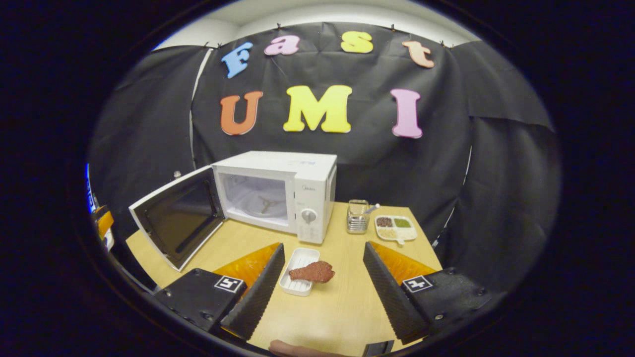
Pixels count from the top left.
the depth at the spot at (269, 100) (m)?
Somewhere near 0.758 metres.
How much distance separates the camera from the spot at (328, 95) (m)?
0.719 metres.
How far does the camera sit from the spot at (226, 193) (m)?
Close to 0.534 metres.
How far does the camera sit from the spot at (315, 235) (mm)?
The spot at (315, 235) sits about 451 millimetres away.
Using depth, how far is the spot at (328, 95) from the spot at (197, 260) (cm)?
approx 98.5 centimetres
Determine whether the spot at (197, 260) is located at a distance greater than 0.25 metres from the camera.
Yes
